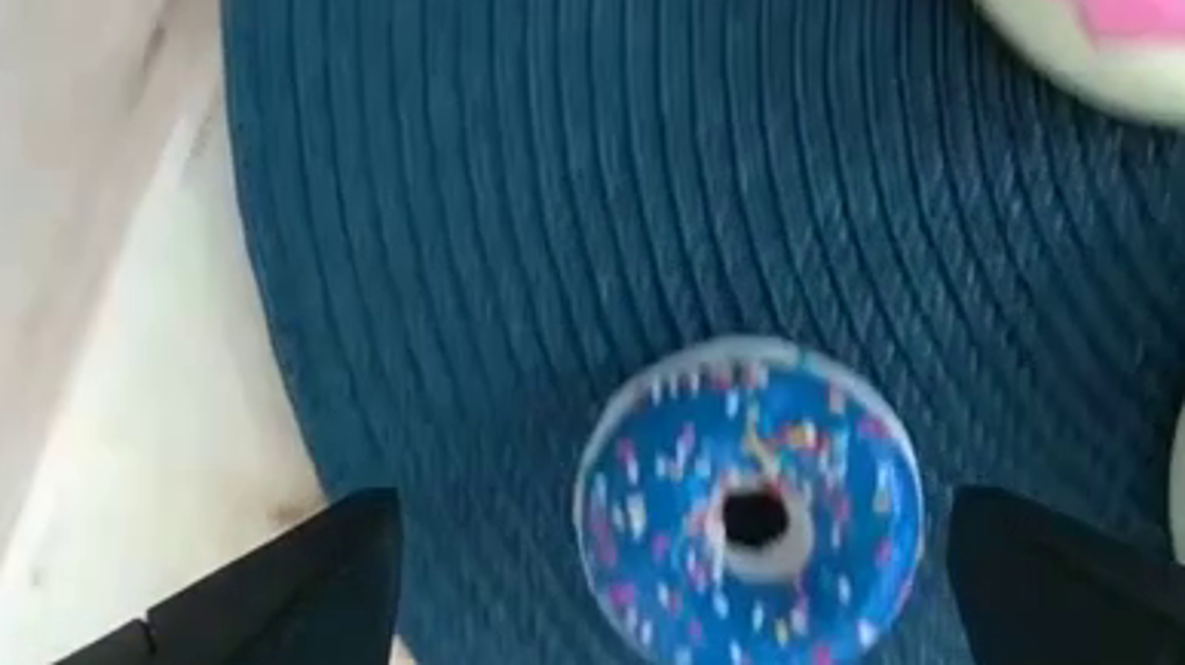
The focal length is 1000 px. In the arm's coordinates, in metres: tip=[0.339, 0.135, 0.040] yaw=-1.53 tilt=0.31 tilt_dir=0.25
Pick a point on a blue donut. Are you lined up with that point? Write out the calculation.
Blue donut: pixel (748, 516)
Spot straight below the gripper: (692, 496)
Gap right in the image ≈ 0.008 m
Gap up in the image ≈ -0.004 m
Image right, in the arm's axes = (cos(yaw), sin(yaw)) = (cos(-1.53), sin(-1.53)) = (0.041, -0.999)
Image up, in the arm's axes = (-sin(yaw), cos(yaw)) = (0.999, 0.041)
Move = gap right * image right + gap up * image up = 0.008 * (0.041, -0.999) + (-0.004) * (0.999, 0.041) = (-0.004, -0.008) m
Target = tip + move = (0.339, 0.135) + (-0.004, -0.008) = (0.335, 0.127) m
Length of the move = sqrt((-0.004)^2 + (-0.008)^2) = 0.009 m
Lined up (within 0.02 m)? 0.009 < 0.02, so yes
